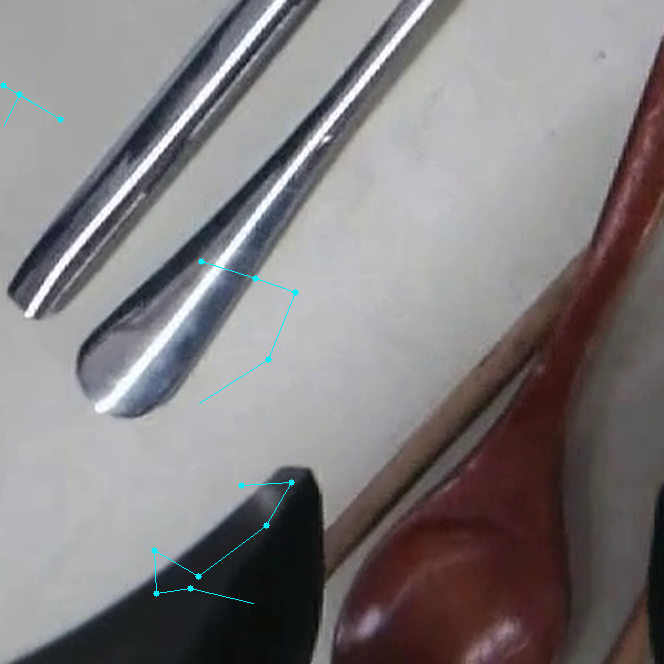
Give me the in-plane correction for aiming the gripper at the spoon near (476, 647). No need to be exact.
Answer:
1mm right / 38mm down
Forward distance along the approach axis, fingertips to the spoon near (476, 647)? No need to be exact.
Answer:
30mm
